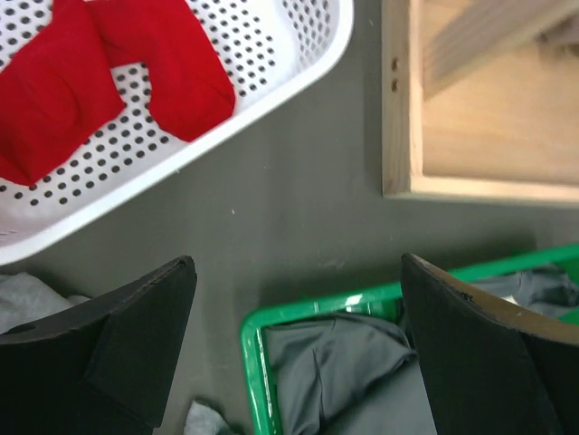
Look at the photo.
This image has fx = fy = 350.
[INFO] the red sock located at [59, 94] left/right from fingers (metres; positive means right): -0.18
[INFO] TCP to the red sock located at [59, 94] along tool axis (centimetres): 16
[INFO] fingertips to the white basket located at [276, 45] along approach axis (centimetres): 26
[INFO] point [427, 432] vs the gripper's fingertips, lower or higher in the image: lower
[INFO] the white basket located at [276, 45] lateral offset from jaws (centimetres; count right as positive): -2
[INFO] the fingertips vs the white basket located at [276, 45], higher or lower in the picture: lower
